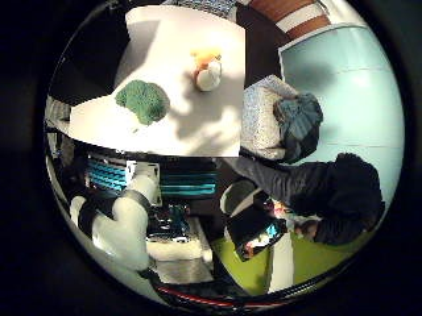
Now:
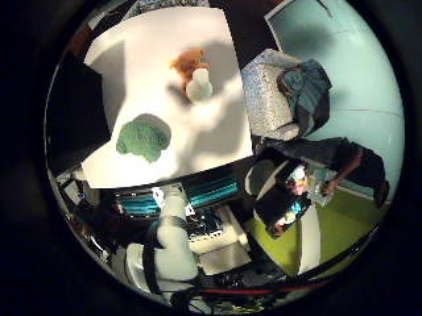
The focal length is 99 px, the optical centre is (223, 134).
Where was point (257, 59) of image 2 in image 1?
[261, 83]
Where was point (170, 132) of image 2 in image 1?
[169, 108]
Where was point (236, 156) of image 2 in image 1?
[223, 152]
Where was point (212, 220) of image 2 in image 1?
[179, 225]
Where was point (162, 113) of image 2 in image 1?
[168, 89]
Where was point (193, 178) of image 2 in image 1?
[173, 164]
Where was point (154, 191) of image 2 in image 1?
[128, 165]
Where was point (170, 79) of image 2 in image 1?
[186, 65]
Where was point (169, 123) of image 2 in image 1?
[171, 100]
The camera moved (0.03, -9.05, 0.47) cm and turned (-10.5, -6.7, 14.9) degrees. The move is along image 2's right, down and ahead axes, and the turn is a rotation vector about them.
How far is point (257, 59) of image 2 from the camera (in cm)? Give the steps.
In image 1: (261, 83)
Lens distortion: too large to triangulate
Depth by eye ≈ 73.5 cm
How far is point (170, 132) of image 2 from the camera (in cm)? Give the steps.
In image 1: (169, 108)
Lens distortion: too large to triangulate
Depth by eye ≈ 29.2 cm
